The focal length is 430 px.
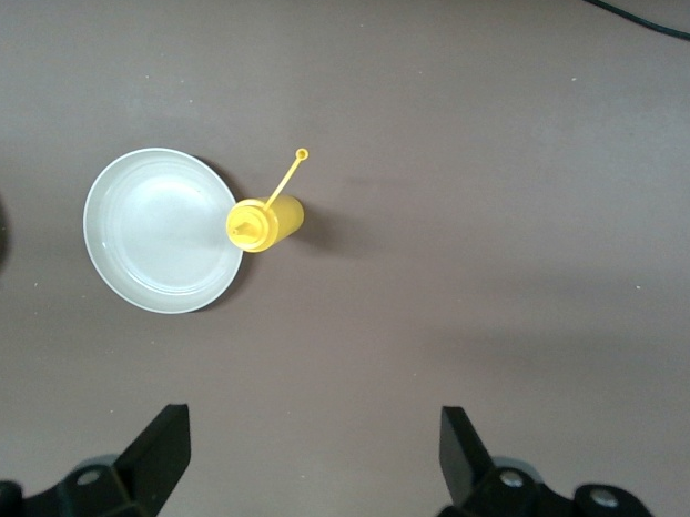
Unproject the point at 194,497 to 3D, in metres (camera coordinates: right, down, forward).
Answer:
(-0.213, 0.339, 0.603)

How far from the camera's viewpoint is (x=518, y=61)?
46.5 cm

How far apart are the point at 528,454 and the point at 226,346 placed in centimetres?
41.4

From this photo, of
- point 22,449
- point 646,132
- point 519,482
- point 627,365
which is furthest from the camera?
point 22,449

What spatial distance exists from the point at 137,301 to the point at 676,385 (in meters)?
0.669

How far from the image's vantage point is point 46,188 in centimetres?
53.9

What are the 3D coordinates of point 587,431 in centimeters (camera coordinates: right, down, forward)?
(30.6, 21.8, 53.4)

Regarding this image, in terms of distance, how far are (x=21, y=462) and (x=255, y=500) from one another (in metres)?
0.346

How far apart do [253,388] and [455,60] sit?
0.468 m

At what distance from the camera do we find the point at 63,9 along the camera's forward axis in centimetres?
49.8

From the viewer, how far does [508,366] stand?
0.528 m

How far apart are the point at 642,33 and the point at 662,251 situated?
0.781 ft

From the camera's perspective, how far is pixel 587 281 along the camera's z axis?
0.501 m

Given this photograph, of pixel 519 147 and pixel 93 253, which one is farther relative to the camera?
pixel 93 253

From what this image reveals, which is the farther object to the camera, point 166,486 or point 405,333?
point 405,333

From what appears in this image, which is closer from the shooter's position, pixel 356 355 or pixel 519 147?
pixel 519 147

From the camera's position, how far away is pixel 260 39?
1.588ft

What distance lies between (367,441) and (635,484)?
34.6 cm

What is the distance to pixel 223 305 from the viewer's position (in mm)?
546

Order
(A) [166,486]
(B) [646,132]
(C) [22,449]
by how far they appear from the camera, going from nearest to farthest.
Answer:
(A) [166,486], (B) [646,132], (C) [22,449]

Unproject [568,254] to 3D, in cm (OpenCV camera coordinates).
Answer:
(26.1, -0.5, 49.7)

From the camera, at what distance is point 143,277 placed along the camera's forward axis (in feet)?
1.768

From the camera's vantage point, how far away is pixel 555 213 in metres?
0.490
